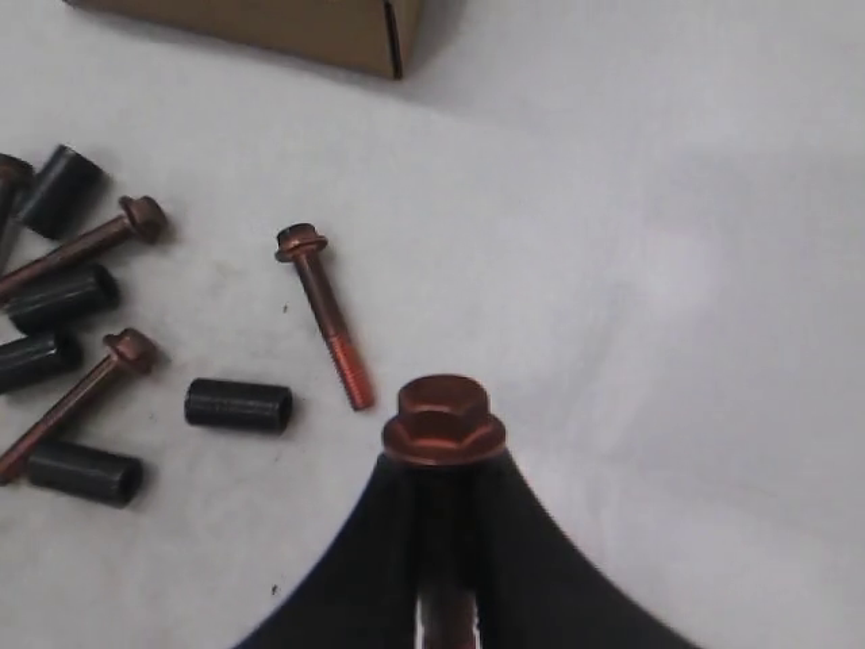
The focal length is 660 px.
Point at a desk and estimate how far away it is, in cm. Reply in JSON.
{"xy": [648, 271], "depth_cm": 24.6}
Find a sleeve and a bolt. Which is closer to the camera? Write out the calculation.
Sleeve: pixel (238, 406), depth ~ 22.5 cm
Bolt: pixel (443, 417), depth ~ 9.9 cm
Comparison: 9.9 < 22.5
Closer: bolt
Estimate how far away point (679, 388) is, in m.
0.24
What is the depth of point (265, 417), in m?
0.22
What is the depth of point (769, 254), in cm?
24.6
